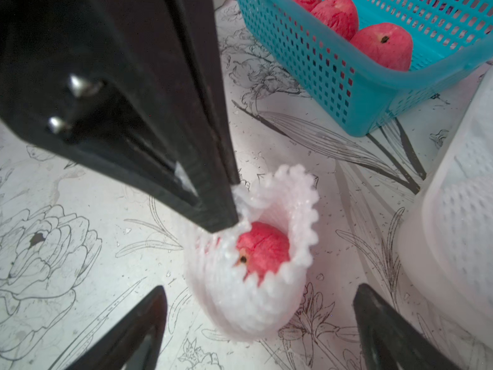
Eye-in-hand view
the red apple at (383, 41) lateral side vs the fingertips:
Right.
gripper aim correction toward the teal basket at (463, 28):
25.6 cm right and 12.6 cm up.
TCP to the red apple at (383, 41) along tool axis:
19.4 cm.
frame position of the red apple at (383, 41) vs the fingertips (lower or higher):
Higher.
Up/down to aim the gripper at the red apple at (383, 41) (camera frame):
Up.
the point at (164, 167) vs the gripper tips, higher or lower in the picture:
Higher.
